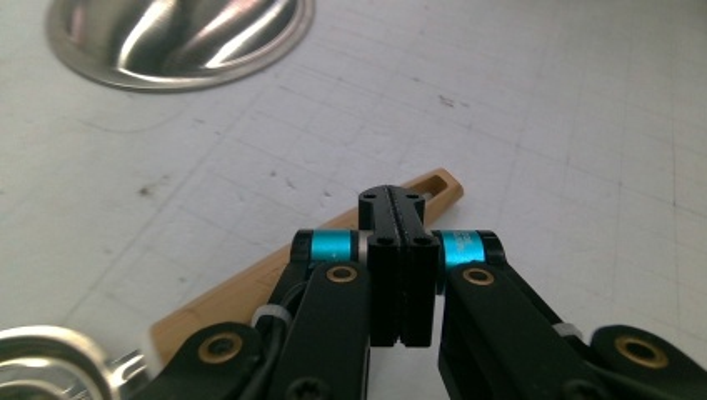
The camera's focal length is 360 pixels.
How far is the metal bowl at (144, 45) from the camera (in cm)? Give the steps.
Real size ≈ 12.4 cm
Opposite edges: (52, 45), (294, 45)
Apparent size = 294 - 52 = 242 px
Distance = focal length * real size / apparent size = 360 * 12.4 / 242 = 18.4 cm
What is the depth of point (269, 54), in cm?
19.2
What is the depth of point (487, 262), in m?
0.076
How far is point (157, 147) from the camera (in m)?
0.157
